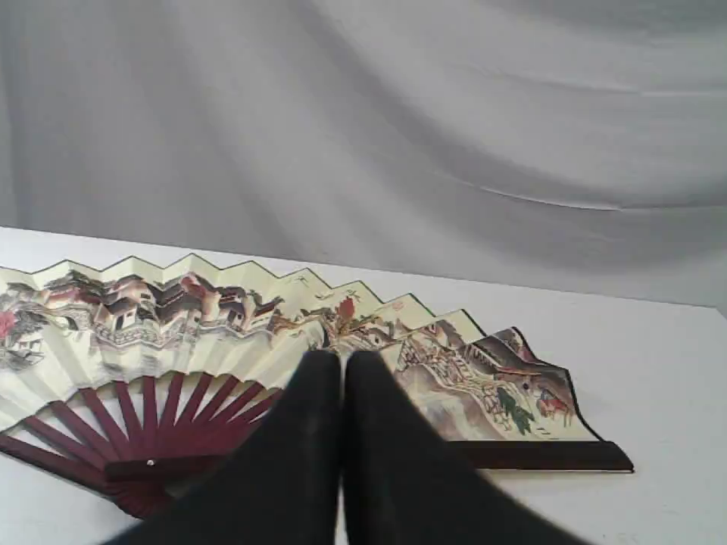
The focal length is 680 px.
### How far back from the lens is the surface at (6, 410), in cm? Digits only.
41.6

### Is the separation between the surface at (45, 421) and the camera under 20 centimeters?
No.

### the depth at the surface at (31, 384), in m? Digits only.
0.442

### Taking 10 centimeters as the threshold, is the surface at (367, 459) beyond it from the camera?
No.

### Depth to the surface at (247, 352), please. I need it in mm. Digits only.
519

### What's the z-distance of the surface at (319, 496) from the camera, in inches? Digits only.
2.8

